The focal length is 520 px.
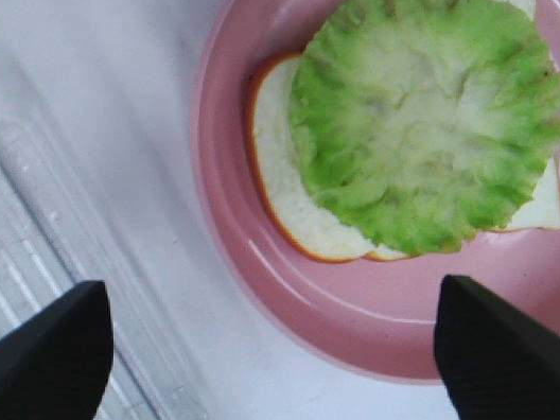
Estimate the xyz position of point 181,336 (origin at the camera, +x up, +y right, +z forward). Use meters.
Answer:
(-0.058, -0.045, 0.246)

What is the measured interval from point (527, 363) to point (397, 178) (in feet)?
0.451

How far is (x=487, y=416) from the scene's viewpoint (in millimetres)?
102

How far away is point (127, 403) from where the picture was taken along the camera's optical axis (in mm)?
246

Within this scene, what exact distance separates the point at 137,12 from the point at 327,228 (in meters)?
0.122

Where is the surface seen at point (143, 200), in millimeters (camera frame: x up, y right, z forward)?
(4, -61, 232)

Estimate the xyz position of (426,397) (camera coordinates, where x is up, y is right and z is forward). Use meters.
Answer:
(-0.093, 0.073, 0.270)

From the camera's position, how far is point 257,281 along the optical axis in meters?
0.225

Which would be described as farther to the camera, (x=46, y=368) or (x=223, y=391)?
(x=223, y=391)

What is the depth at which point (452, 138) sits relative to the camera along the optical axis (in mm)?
221

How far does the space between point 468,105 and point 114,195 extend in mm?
157

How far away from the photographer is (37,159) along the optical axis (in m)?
0.222

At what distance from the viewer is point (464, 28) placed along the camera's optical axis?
212 mm

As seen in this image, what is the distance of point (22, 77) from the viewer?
0.216 m

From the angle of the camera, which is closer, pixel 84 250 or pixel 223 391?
pixel 84 250

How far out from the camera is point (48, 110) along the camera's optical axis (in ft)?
0.721

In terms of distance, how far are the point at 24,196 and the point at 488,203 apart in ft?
0.652

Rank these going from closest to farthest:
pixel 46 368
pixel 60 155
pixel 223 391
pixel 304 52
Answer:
1. pixel 46 368
2. pixel 304 52
3. pixel 60 155
4. pixel 223 391

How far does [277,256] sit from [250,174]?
0.128 feet

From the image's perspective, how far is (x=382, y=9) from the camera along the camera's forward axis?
0.675ft

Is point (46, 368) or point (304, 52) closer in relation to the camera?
point (46, 368)

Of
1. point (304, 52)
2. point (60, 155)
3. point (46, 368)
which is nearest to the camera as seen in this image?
point (46, 368)

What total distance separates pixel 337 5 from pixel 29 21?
0.427ft
